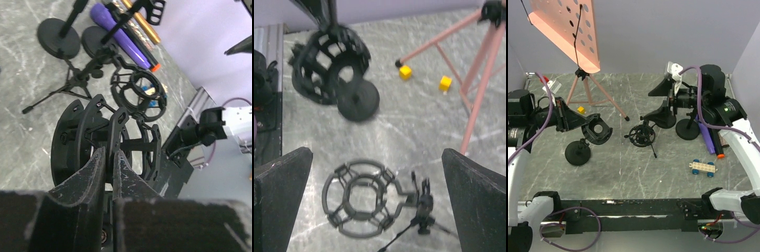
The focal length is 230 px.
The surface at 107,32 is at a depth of 23.4 inches.
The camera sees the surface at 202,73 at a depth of 34.0 inches.
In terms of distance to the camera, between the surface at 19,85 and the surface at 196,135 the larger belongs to the surface at 196,135.
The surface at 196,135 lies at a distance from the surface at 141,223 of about 25.6 inches.
